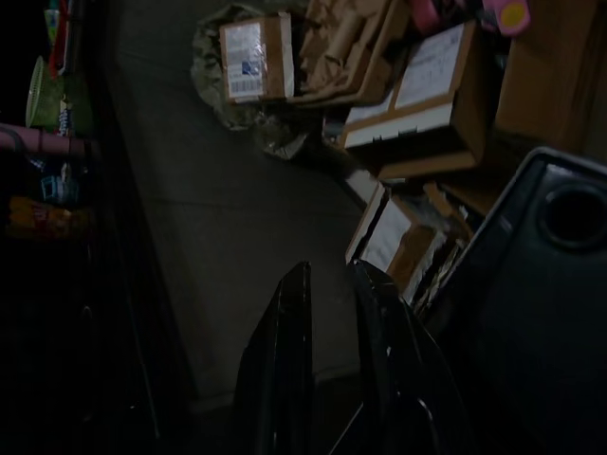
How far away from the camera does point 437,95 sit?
564mm

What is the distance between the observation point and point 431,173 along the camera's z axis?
638 mm

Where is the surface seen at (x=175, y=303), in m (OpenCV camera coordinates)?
(-0.168, 0.099, 0.498)

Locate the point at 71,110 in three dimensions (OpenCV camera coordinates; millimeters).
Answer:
(-602, -306, 973)

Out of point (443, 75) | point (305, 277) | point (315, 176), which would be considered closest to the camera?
point (305, 277)

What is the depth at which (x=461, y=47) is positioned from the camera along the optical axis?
53.6 cm

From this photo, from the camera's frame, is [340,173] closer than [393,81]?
No

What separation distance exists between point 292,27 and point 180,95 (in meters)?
0.395

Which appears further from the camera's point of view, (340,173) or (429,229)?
(340,173)

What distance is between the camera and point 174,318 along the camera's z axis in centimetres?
47.9

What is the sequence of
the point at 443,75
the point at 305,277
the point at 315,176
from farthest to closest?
the point at 315,176, the point at 443,75, the point at 305,277

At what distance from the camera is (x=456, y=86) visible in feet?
1.773

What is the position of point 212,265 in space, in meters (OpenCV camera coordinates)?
(-0.139, 0.058, 0.582)

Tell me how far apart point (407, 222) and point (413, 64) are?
25.7cm

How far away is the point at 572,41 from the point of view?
584 mm

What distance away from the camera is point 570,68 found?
0.601 meters

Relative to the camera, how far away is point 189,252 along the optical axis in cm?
58.1

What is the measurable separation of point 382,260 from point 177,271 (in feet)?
1.195

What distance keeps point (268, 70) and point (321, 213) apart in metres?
0.312

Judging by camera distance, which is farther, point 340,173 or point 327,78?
point 340,173

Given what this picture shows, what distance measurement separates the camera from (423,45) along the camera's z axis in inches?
23.08

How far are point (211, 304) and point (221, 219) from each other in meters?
0.197

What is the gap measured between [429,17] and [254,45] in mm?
304
